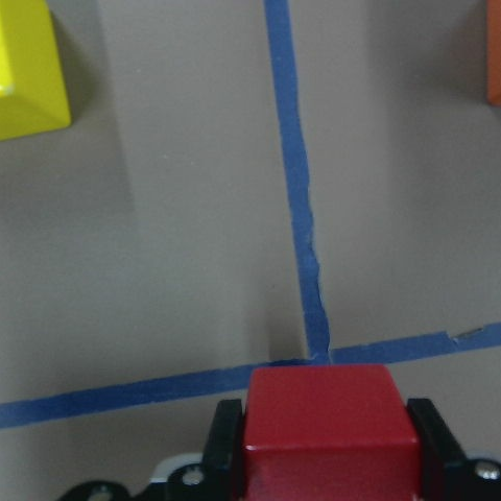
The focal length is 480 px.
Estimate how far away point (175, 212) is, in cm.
19.6
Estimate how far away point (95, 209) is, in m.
0.194
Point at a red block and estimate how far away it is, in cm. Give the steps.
Location: (327, 427)
Endpoints: (245, 433), (414, 433)
Span in pixels = 414 - 245 = 169 px
Physical span: about 4.7 cm
Distance from the camera = focal length * physical span / span in pixels = 480 * 4.7 / 169 = 13.3 cm
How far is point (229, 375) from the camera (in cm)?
20.0
